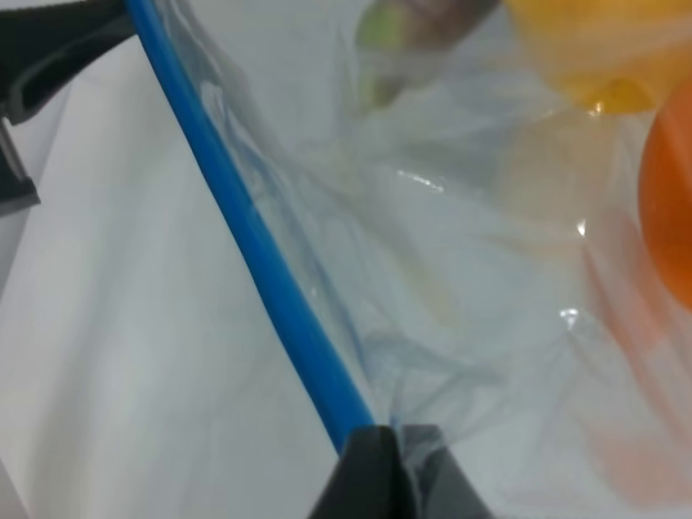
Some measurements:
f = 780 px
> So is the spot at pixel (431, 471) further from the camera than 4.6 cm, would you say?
Yep.
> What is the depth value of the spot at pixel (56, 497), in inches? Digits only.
21.3
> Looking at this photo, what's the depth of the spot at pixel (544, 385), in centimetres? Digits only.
26.3
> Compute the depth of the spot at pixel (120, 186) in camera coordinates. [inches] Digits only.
22.7
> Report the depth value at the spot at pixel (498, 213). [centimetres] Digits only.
30.3
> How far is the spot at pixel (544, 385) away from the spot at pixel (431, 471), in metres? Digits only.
0.175
